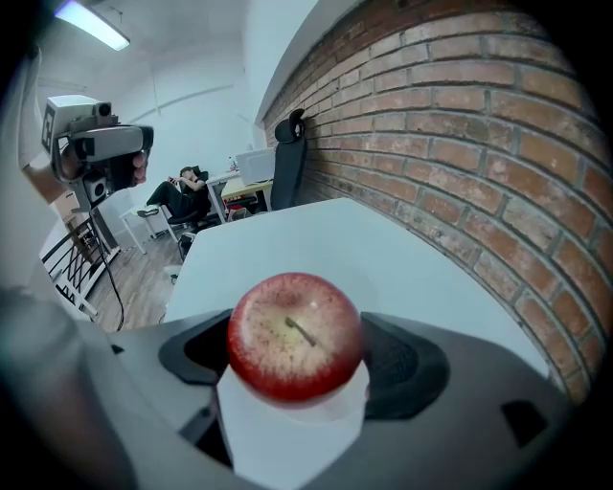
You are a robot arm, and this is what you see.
So is the apple seen at (295,329) further from the camera than 3 centimetres, would you say? Return a boolean.
=> true
What's the distance from my viewpoint to pixel (232,209), in centimetres? A rough figure will do. Reply in plain English.
=> From the viewpoint of this photo, pixel (232,209) is 105 centimetres away.
What's the range from the camera to pixel (390,131), in centimetres? A rough figure will do. Reply in plain English.
=> In this image, the depth of pixel (390,131) is roughly 30 centimetres.
